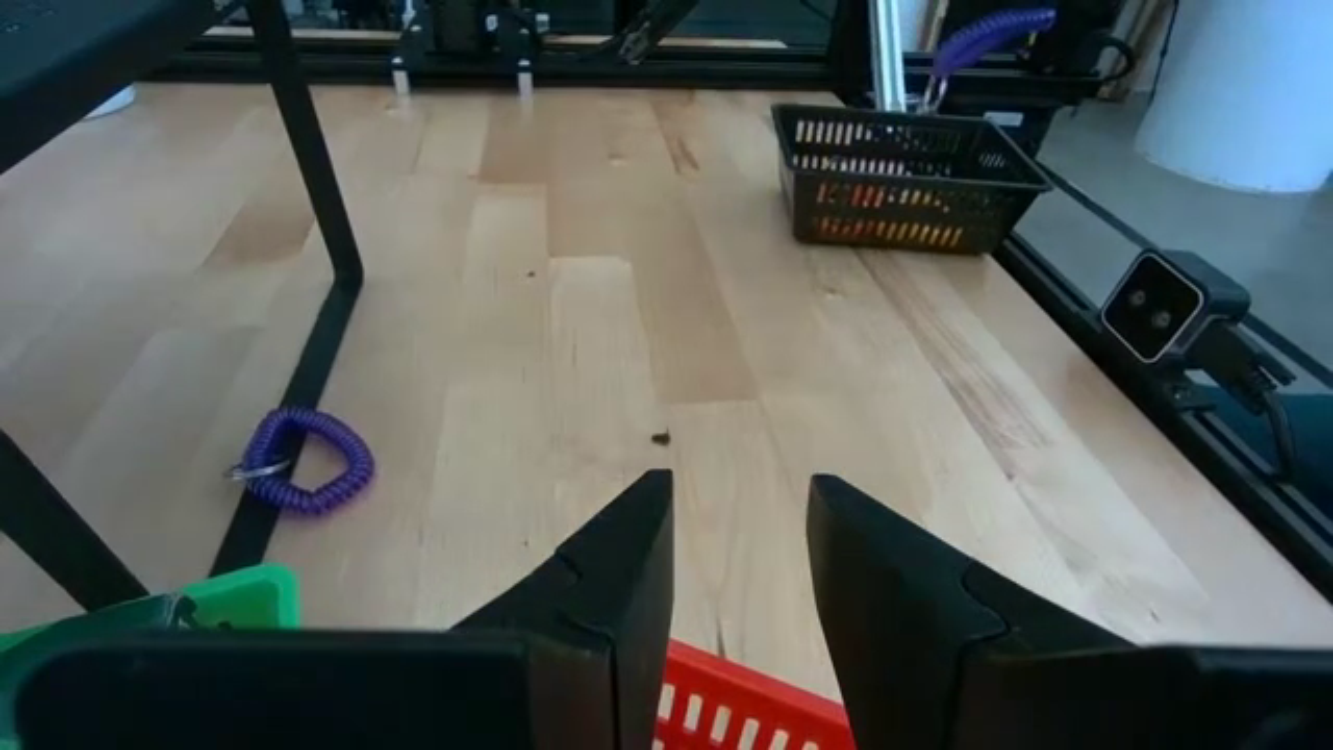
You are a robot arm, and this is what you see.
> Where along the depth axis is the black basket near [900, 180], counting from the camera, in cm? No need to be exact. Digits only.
39
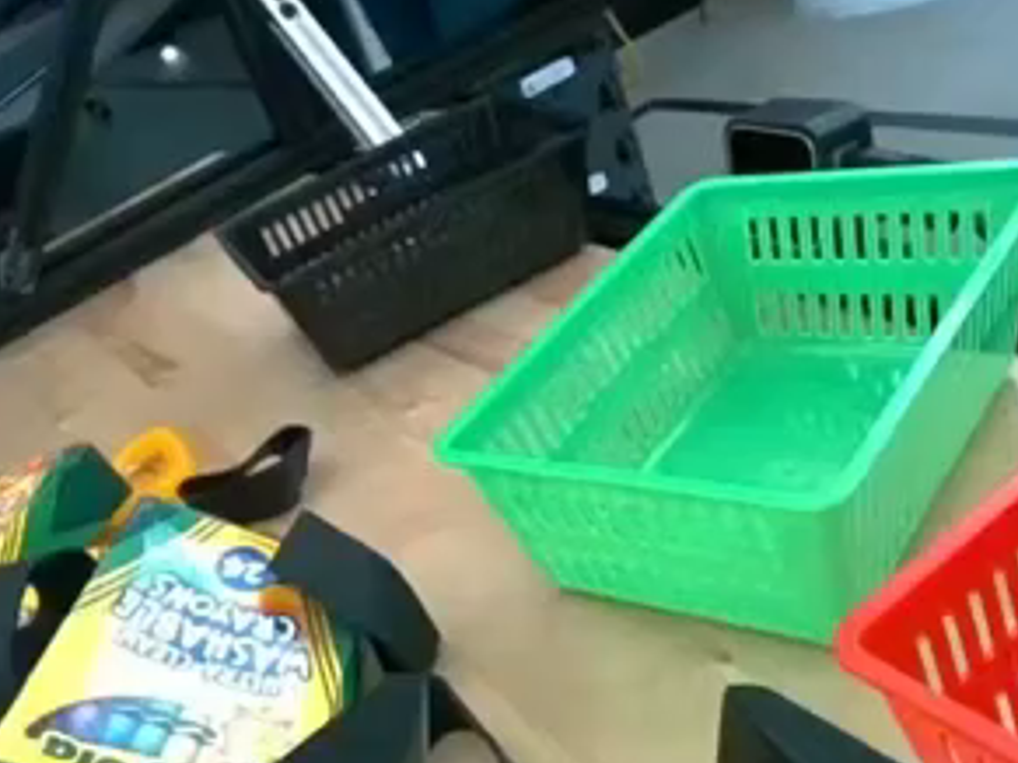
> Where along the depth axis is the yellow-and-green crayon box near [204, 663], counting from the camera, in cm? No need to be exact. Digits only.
30
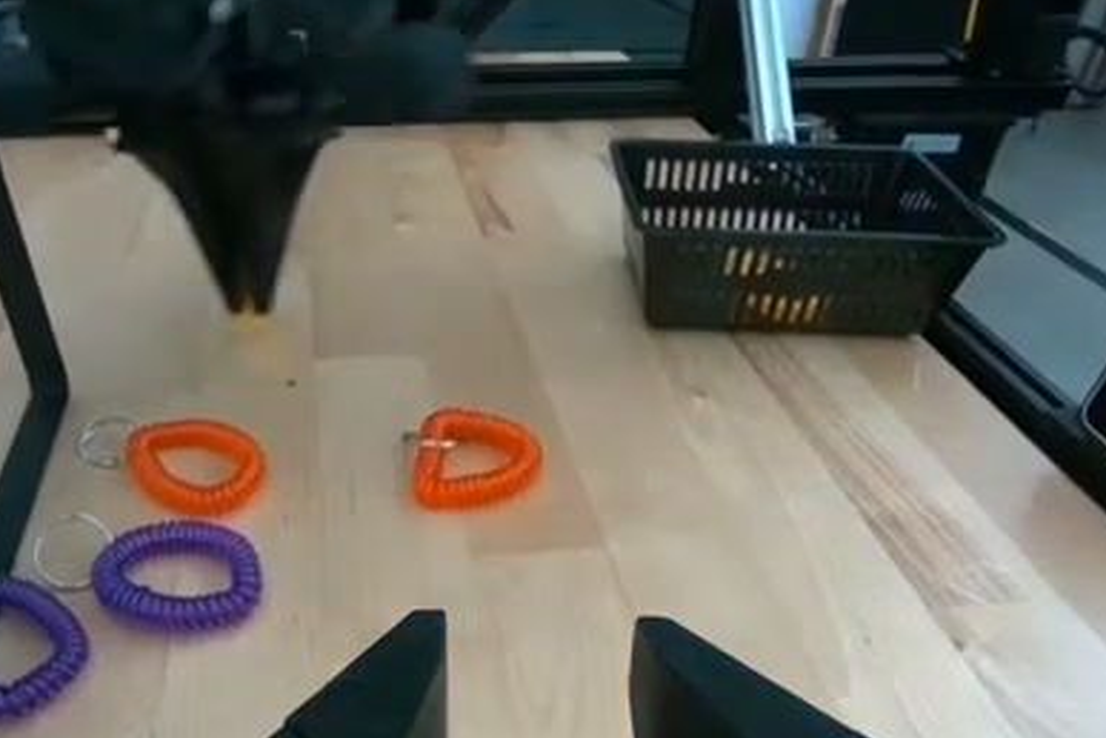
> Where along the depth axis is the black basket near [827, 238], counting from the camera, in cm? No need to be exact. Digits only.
39
